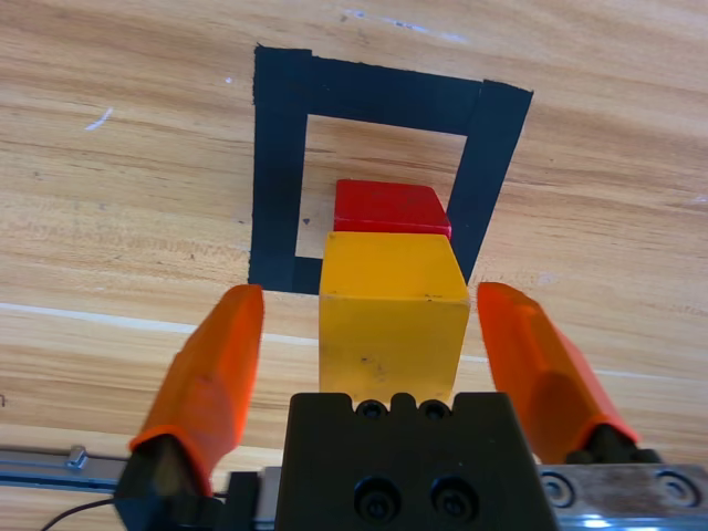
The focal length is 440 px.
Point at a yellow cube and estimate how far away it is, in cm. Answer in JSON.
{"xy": [392, 315], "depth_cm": 11.8}
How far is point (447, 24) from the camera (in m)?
0.148
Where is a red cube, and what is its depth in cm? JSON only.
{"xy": [389, 208], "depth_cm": 15.4}
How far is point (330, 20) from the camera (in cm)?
14.8
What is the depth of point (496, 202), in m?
0.183
